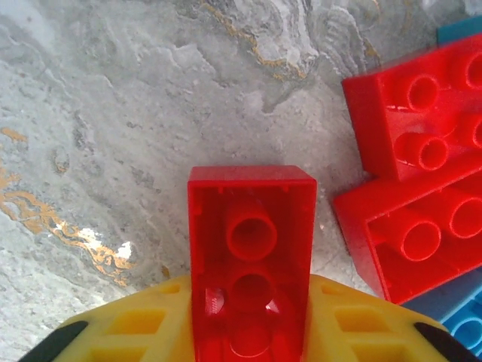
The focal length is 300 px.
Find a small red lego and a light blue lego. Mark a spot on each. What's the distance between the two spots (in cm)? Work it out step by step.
Small red lego: at (251, 213), depth ≈ 7.1 cm
Light blue lego: at (465, 28), depth ≈ 8.6 cm
Difference across the image ≈ 8.2 cm
Depth difference = 8.6 − 7.1 = 1.5 cm
Distance = √(difference across the image² + depth difference²) = √(8.2² + 1.5²) = 8.3 cm
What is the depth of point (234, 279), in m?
0.07
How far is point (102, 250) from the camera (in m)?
0.09
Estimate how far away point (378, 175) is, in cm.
9.3
